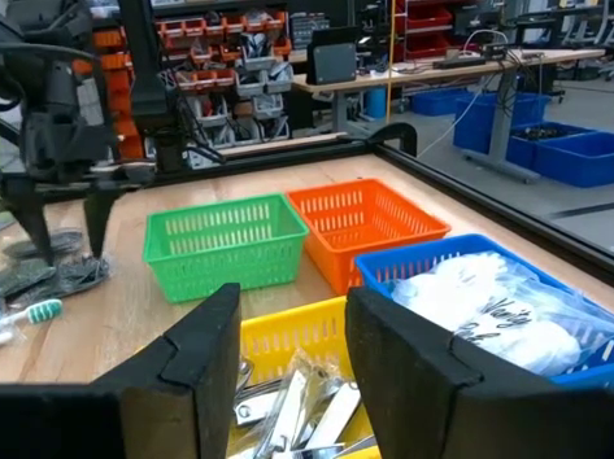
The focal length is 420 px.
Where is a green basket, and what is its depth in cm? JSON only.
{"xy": [235, 227], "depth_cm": 48.5}
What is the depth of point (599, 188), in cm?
278.1
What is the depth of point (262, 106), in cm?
243.6
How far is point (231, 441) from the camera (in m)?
0.253
